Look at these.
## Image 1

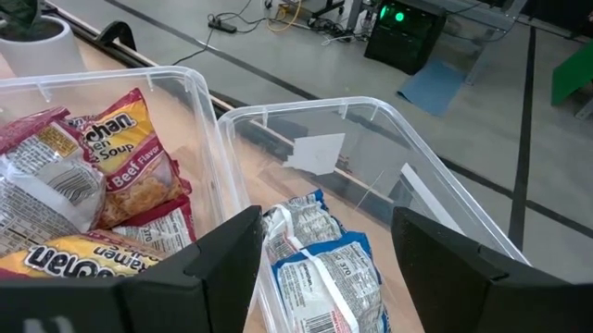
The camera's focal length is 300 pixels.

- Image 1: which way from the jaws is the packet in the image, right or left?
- Left
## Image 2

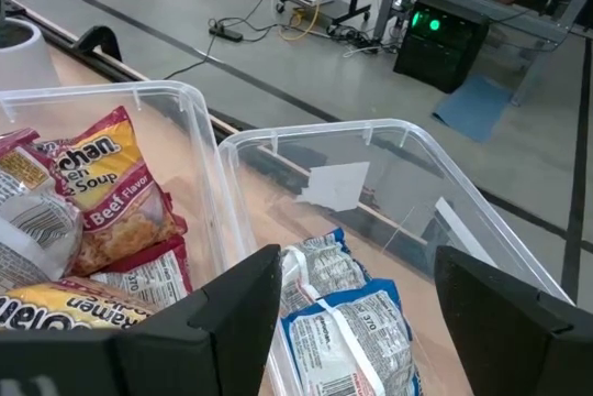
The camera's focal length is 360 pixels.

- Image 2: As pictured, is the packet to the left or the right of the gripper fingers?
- Left
